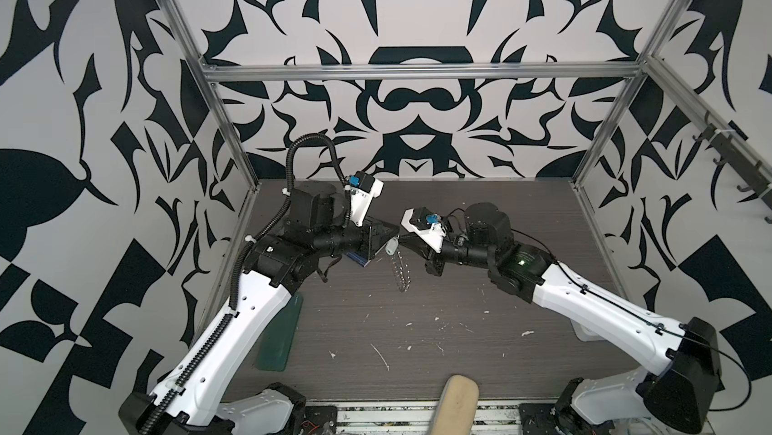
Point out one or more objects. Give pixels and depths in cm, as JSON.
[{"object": "beige oblong pouch", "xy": [453, 429], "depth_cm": 72.4}]
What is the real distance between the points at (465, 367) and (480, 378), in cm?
4.3
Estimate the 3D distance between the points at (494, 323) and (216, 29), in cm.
103.9
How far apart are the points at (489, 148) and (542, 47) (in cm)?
34.6
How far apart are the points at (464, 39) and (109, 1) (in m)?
0.769
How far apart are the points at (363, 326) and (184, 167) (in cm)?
62.6
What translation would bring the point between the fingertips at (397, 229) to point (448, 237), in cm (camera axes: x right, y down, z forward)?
9.3, 1.2, -5.4
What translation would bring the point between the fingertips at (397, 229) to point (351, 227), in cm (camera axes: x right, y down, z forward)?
-7.8, -0.7, -8.9
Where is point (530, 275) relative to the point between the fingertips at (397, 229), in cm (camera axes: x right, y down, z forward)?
20.5, 6.4, -15.4
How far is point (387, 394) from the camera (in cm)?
80.1
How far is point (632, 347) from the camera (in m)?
0.451
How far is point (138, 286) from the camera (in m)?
0.780
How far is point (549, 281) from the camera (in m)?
0.516
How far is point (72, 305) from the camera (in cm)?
58.8
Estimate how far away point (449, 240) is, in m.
0.622
